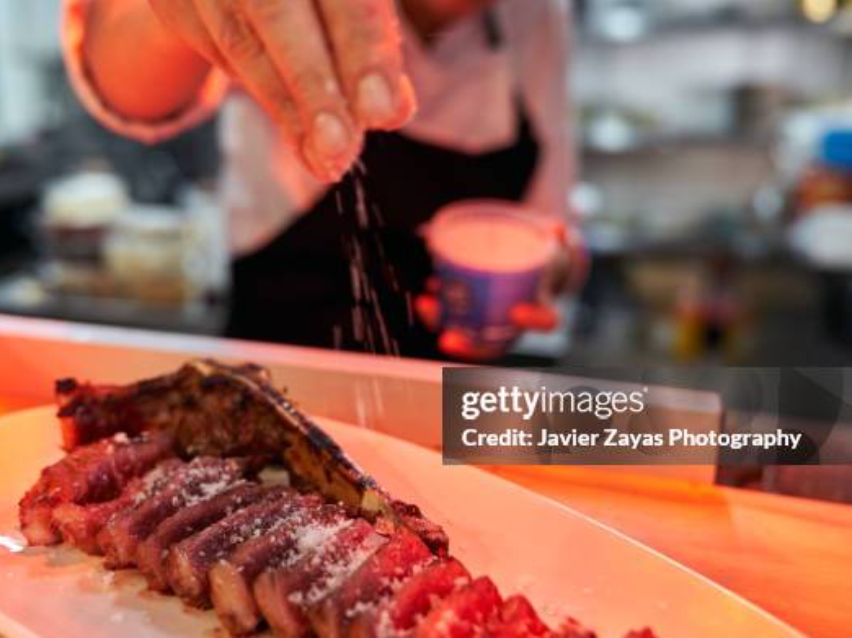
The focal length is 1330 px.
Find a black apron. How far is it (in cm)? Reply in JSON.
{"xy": [381, 247], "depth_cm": 111.0}
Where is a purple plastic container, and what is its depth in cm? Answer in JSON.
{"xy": [487, 265], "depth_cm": 92.5}
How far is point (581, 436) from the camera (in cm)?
77.3
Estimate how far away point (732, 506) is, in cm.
75.0
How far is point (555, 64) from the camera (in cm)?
120.6
